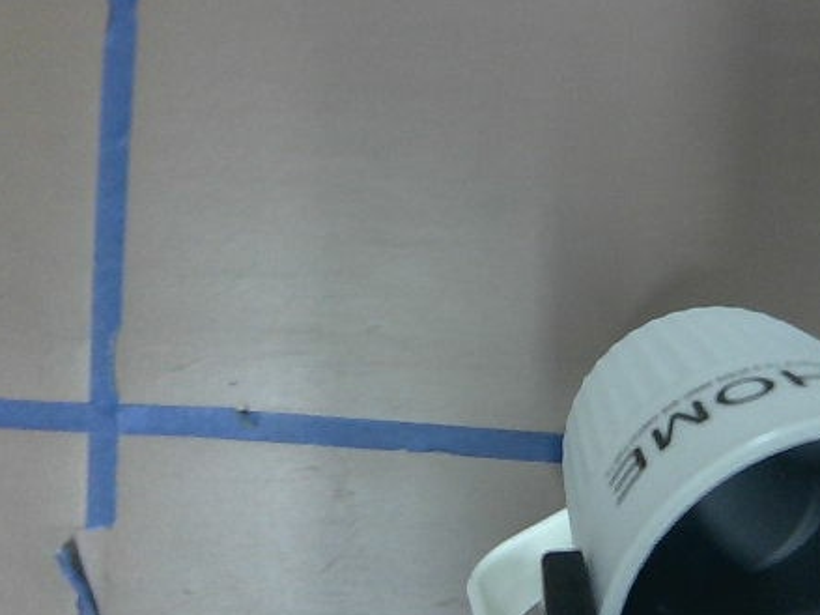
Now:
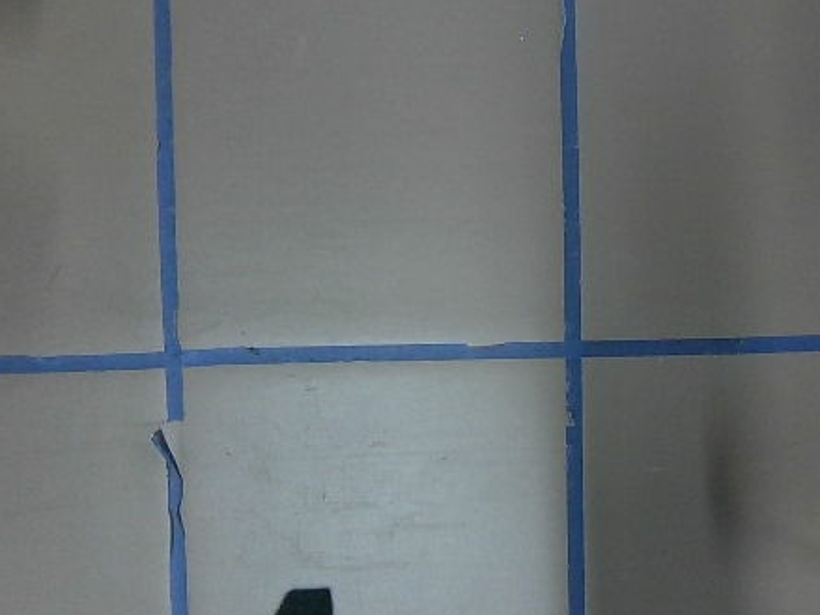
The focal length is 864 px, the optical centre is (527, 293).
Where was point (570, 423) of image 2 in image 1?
hidden
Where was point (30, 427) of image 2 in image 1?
out of view
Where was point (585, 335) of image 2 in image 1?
hidden
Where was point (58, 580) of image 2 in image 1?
out of view
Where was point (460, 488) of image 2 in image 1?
out of view
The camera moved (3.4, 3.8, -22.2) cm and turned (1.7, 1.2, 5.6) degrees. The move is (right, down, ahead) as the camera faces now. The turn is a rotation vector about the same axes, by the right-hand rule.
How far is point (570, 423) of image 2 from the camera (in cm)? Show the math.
Same point in image 1: hidden, so can't triangulate
Depth by eye ≈ 52.4 cm
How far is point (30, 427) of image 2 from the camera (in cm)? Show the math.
Same point in image 1: out of view, so can't triangulate
Depth by eye ≈ 52.1 cm
